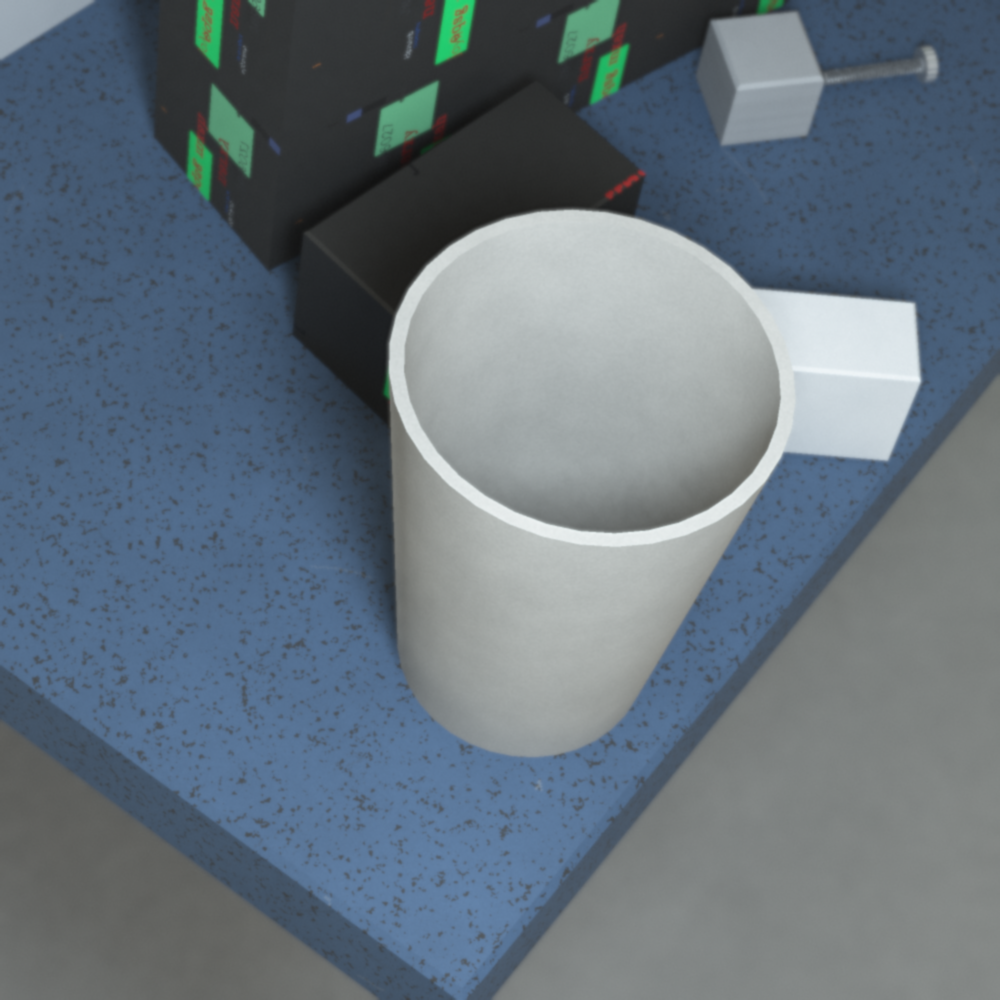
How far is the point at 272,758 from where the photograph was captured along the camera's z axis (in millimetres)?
672

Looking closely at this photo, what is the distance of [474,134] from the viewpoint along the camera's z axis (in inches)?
28.44

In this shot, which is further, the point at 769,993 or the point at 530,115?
the point at 769,993

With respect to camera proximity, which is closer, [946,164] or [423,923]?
[423,923]

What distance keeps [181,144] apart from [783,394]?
0.207 m

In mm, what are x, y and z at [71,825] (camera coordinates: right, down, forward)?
(-202, 153, 1430)

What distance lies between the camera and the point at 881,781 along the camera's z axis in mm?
1498

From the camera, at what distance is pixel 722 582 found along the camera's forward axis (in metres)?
0.712

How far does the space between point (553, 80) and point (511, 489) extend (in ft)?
0.417

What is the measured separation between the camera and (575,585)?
23.59 inches

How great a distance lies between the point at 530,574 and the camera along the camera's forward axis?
0.598 metres

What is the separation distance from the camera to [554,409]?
67.1 cm

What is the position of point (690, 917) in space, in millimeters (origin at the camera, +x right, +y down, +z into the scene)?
(91, 199, 1445)

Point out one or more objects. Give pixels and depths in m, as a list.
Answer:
- cube (759, 78): 0.768 m
- cup (573, 432): 0.676 m

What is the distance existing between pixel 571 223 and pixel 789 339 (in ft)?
0.331

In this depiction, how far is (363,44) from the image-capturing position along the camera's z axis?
2.276ft

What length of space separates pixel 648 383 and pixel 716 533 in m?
0.067
